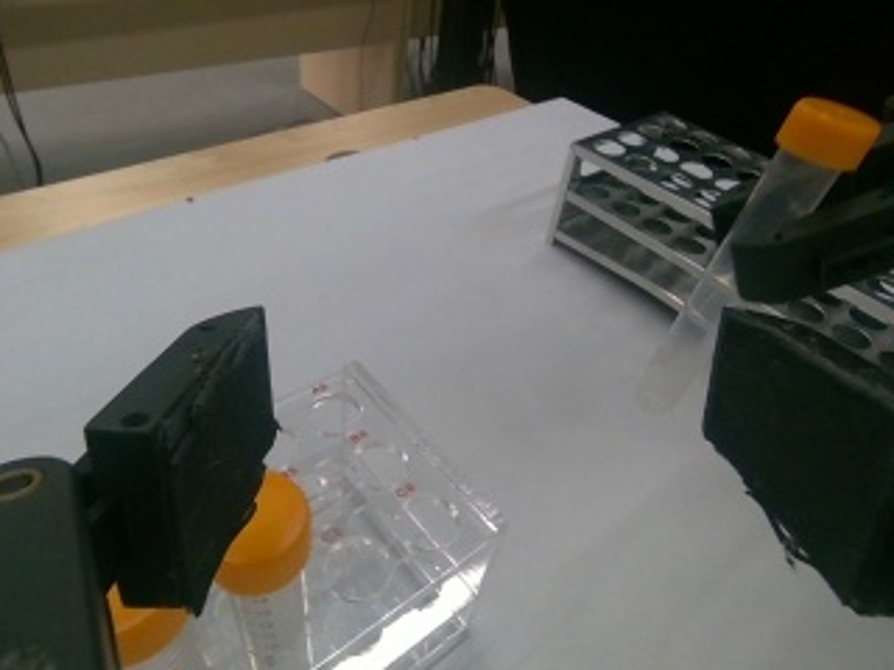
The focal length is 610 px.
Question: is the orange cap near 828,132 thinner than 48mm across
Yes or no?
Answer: Yes.

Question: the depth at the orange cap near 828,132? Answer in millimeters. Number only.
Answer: 148

